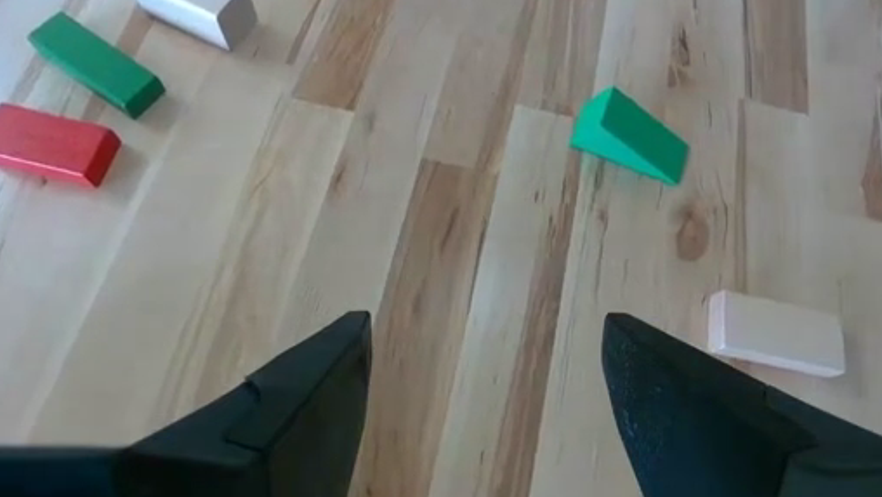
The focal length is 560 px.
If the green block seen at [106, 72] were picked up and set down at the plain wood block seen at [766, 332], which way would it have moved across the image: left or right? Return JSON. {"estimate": "right"}
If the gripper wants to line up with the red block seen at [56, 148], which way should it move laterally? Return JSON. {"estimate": "left"}
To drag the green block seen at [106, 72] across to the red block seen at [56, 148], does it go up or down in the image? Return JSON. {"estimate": "down"}
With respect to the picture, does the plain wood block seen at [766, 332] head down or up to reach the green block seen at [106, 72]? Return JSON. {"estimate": "up"}
